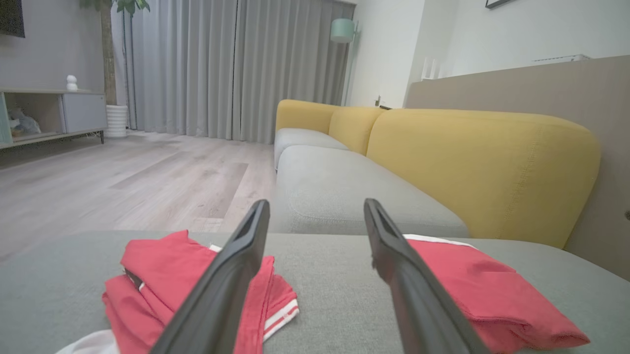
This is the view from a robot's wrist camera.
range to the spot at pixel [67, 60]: 2150 millimeters
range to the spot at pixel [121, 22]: 2873 millimeters
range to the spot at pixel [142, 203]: 1266 millimeters
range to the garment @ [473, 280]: 275 millimeters
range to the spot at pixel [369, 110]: 1801 millimeters
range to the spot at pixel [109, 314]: 202 millimeters
